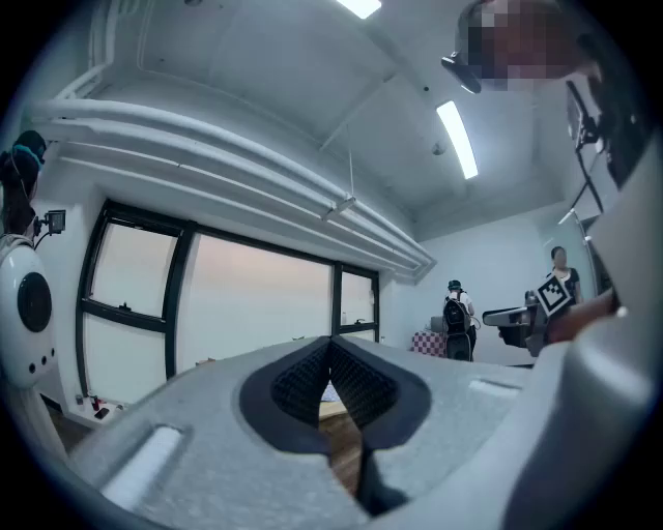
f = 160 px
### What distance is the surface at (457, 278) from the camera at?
That's 236.0 cm.

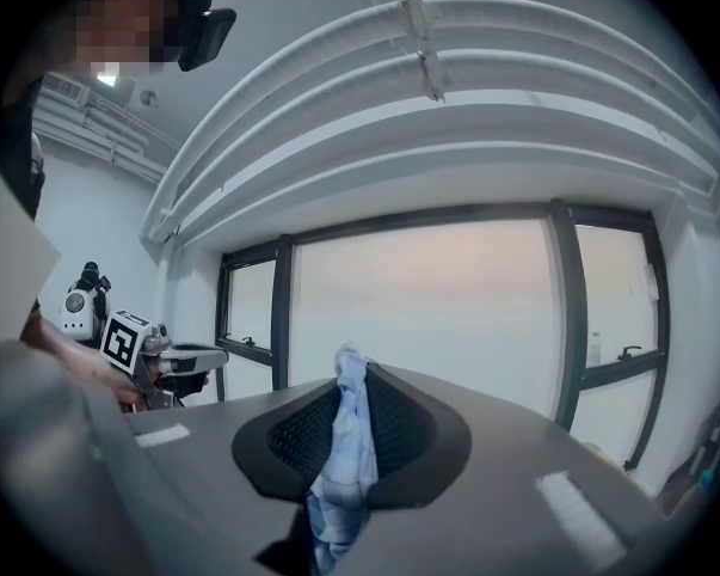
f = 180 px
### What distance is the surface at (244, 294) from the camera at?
That's 142.5 cm.

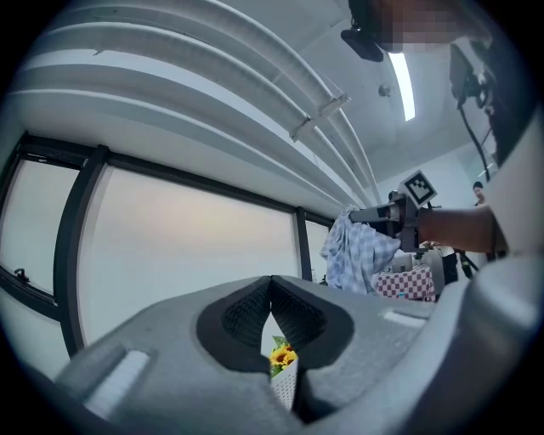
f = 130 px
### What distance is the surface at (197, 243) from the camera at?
That's 70.1 cm.

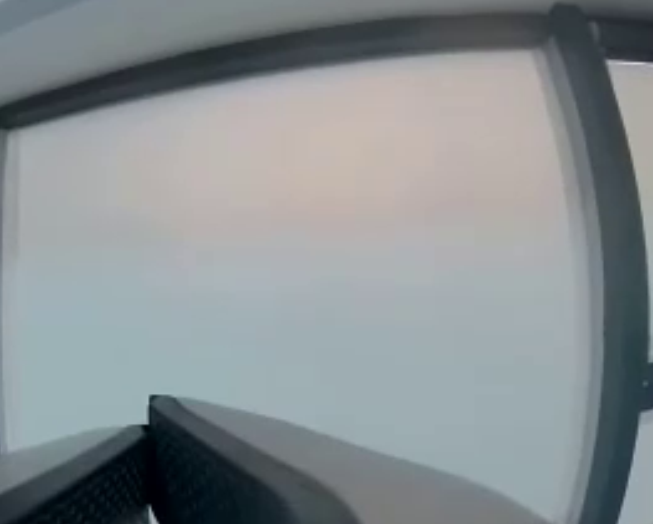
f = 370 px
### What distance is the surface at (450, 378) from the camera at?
That's 89.1 cm.

